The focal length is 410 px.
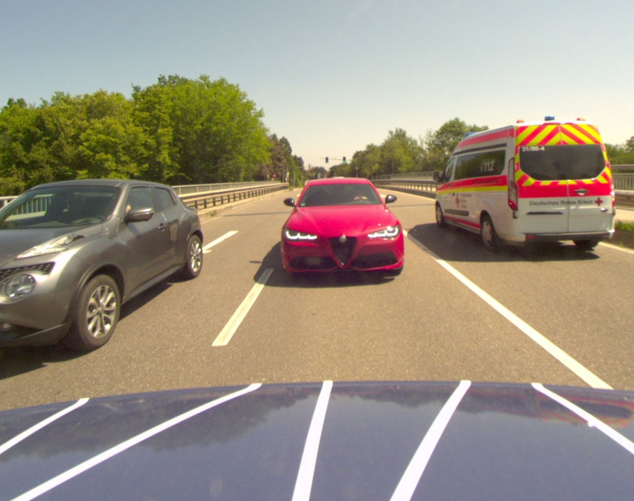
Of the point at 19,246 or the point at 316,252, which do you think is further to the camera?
the point at 316,252

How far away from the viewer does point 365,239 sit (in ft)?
18.5

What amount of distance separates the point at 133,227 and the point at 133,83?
5550cm

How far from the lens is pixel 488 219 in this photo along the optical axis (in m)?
7.30

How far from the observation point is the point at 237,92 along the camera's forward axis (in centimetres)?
4657

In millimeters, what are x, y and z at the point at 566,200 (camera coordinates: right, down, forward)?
(3202, -639, 5095)

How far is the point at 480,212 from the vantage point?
764 centimetres

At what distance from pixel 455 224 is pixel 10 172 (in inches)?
1765

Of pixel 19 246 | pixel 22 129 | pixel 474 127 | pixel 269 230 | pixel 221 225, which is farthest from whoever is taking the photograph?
pixel 474 127

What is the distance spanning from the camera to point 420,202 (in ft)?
68.2

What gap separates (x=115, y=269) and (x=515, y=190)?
560 centimetres

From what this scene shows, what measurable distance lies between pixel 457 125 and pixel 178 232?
2168 inches

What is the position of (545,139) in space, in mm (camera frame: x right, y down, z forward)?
(3260, -1569, 5523)

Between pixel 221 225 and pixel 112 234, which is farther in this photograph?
pixel 221 225

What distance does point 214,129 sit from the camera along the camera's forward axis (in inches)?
1740

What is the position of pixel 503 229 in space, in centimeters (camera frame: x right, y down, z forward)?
(310, -36, 670)

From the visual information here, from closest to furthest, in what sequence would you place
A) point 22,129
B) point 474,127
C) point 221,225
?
point 221,225 < point 22,129 < point 474,127

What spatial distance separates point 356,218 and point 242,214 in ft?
40.0

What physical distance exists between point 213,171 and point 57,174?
1701cm

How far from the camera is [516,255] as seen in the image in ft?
20.5

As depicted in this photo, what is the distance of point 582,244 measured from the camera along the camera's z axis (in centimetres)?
537

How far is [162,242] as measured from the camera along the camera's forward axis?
528 cm

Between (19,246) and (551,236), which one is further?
(551,236)
